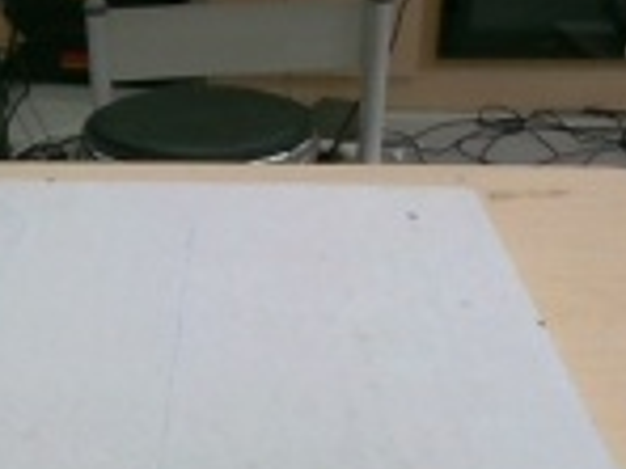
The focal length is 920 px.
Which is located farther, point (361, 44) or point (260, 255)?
point (361, 44)

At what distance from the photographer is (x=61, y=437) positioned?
0.249 meters

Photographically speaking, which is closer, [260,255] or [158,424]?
[158,424]

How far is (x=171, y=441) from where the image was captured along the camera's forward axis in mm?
251

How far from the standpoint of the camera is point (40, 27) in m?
2.844

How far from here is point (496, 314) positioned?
32.5cm

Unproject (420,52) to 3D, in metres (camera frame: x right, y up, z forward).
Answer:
(0.292, 0.505, 2.660)

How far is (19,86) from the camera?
9.195 ft

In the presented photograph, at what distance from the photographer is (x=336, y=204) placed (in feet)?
1.342

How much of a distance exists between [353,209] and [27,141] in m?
2.199

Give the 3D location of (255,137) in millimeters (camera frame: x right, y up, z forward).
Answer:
(-76, 123, 1183)

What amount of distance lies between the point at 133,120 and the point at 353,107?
1346 mm

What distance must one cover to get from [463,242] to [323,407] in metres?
0.131

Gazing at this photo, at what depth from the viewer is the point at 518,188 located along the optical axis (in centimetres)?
48.5

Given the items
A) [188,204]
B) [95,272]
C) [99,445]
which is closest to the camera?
[99,445]

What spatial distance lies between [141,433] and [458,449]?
0.088m

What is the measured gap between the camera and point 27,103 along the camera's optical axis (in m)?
2.731

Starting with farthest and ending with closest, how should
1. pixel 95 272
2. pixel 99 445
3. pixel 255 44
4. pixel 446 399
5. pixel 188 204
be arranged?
pixel 255 44
pixel 188 204
pixel 95 272
pixel 446 399
pixel 99 445

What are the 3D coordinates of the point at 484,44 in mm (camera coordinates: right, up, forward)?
(470, 529, 2688)

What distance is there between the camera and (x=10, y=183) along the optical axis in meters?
0.415

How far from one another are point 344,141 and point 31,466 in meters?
2.026

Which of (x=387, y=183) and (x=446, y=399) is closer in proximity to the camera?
(x=446, y=399)

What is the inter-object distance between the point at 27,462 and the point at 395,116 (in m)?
2.478
